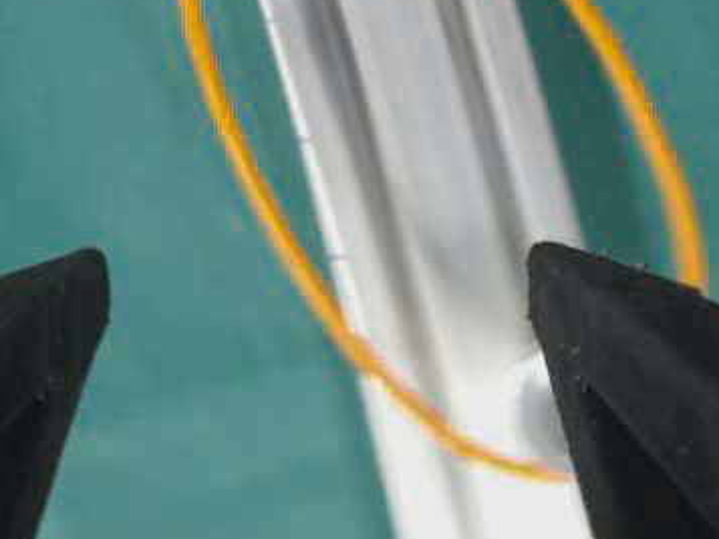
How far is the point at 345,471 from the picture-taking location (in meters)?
0.354

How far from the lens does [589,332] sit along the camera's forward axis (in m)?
0.131

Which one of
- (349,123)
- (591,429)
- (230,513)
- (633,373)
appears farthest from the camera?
(230,513)

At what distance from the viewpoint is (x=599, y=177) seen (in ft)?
1.142

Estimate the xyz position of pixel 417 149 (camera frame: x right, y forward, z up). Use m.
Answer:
(0.014, 0.320, 0.029)

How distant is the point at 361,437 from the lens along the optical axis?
0.353m

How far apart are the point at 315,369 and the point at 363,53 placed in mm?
87

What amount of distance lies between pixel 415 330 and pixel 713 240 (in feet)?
0.286

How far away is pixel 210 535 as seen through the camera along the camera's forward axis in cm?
35.4

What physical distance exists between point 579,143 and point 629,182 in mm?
17

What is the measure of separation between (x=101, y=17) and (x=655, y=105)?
148 mm

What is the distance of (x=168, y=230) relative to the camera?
34.6 centimetres

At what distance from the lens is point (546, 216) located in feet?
1.056

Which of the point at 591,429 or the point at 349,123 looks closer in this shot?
the point at 591,429

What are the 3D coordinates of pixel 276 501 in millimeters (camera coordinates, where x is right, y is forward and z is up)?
(-22, 354, -63)

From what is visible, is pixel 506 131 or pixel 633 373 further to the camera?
pixel 506 131

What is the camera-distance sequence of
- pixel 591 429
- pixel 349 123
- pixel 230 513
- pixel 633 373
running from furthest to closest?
pixel 230 513
pixel 349 123
pixel 591 429
pixel 633 373

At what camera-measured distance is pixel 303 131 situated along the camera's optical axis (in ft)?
1.043

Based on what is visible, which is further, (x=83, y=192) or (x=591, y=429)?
(x=83, y=192)

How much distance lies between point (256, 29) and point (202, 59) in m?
0.071

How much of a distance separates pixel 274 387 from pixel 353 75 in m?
0.088

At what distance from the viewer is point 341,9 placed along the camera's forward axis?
31.7 centimetres

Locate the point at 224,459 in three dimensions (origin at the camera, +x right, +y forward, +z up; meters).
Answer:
(-0.036, 0.352, -0.051)
